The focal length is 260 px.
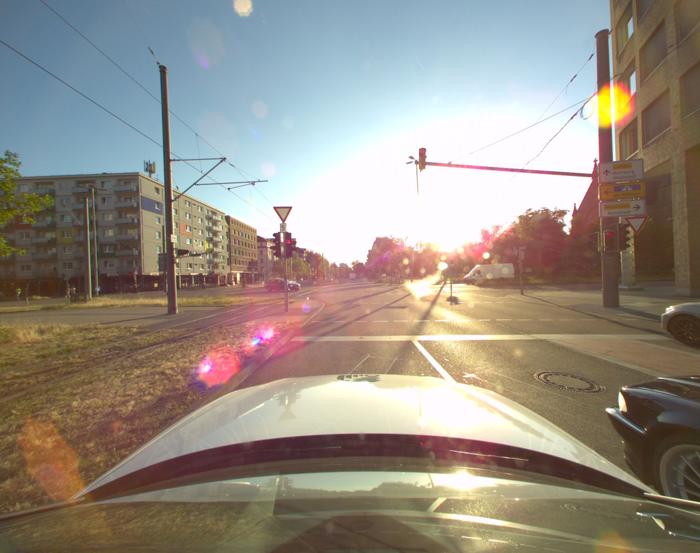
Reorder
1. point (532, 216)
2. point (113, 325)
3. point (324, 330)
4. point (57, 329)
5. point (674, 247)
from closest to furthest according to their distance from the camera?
point (324, 330), point (57, 329), point (113, 325), point (674, 247), point (532, 216)

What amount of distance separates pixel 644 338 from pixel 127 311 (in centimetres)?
1958

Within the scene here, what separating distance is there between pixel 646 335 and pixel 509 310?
4802 millimetres

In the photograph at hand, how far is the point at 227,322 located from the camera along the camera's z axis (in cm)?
934

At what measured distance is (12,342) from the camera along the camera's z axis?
676 centimetres

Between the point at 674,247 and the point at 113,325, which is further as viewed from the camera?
the point at 674,247

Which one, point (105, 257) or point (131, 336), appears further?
point (105, 257)

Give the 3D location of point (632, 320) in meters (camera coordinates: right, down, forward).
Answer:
(8.91, 1.46, 8.41)

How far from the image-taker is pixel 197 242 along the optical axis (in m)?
62.2

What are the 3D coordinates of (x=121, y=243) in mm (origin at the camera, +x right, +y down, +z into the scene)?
(-41348, -5488, 46357)

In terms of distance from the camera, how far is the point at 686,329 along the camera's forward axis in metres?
5.62

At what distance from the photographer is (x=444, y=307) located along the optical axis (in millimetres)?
12330

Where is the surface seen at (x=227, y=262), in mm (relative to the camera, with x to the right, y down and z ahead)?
(-37528, -3775, 77168)

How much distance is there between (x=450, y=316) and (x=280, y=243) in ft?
24.8

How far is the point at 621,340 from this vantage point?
234 inches

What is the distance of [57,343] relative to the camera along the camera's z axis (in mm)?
6819

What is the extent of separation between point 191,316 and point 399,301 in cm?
1057

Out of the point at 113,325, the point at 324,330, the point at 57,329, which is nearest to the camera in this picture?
the point at 324,330

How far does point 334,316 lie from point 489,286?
24086mm

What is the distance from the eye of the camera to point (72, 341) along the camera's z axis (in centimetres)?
696

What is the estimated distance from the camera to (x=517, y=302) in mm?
14582

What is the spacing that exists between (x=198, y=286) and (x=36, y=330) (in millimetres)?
51868

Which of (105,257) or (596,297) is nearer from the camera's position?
(596,297)
